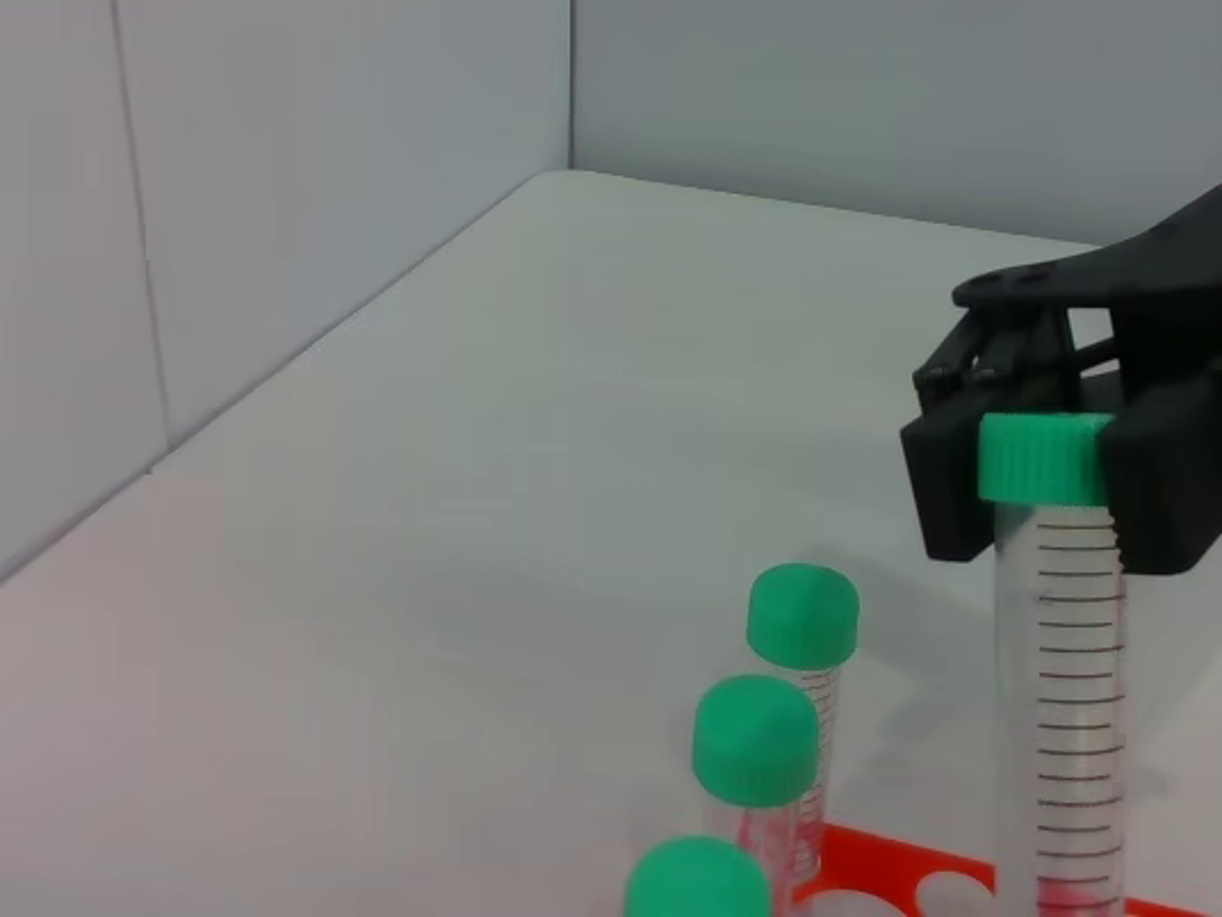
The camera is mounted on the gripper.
[request] I'm curious how wide the cap @ (758, 733) is.
Options: 41mm | 5mm | 20mm | 10mm
[reply] 20mm
[request] From where this photo was taken, how far away is the cap @ (758, 733)?
Options: 227mm | 130mm
[reply] 227mm
